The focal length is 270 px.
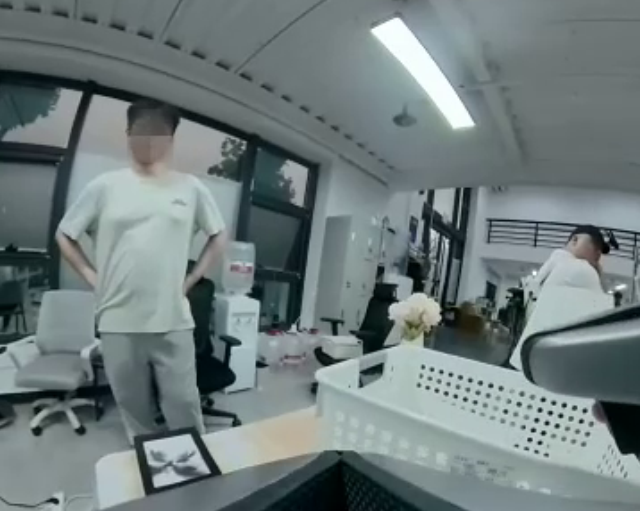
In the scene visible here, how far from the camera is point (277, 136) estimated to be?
118.44 inches

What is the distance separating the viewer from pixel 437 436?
156mm

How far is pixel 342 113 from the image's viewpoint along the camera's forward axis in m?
2.901

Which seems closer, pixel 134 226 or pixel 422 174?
pixel 134 226

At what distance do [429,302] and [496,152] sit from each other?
10.285ft

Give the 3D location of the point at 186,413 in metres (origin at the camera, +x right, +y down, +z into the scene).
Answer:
(-0.612, 0.674, 1.005)

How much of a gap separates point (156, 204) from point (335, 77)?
2.100 m

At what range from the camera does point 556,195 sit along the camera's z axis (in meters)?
4.559

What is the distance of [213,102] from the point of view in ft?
7.990

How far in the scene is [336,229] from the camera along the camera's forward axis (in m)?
3.127

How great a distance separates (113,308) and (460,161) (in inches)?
150.82

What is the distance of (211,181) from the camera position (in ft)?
9.045

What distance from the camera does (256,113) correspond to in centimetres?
266.7

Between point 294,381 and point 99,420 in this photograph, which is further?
point 294,381

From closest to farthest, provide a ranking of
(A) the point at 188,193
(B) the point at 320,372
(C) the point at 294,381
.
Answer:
(B) the point at 320,372
(A) the point at 188,193
(C) the point at 294,381

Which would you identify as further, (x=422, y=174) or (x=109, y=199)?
(x=422, y=174)

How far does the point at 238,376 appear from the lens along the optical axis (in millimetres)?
2163

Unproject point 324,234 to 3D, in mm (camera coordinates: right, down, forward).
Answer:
(51, -246, 3250)

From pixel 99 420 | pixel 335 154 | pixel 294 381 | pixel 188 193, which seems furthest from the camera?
pixel 335 154

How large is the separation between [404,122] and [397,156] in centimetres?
149.3

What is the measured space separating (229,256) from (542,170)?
3.485 metres

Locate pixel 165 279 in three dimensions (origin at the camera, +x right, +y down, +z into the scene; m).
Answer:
(-0.612, 0.074, 1.005)

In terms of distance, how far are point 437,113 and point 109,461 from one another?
10.635 ft
